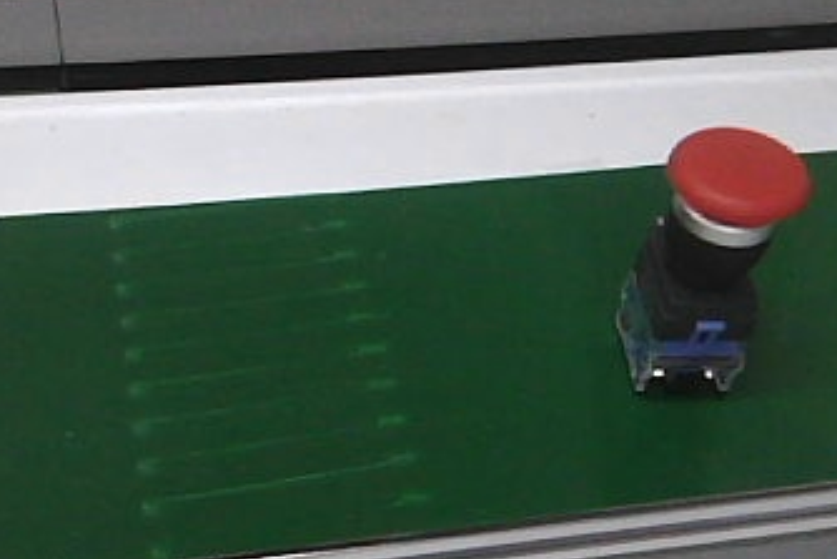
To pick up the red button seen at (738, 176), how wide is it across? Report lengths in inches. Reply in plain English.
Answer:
The red button seen at (738, 176) measures 1.4 in across.
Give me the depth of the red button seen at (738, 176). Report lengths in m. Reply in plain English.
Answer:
Seen from the camera, the red button seen at (738, 176) lies at a depth of 0.327 m.
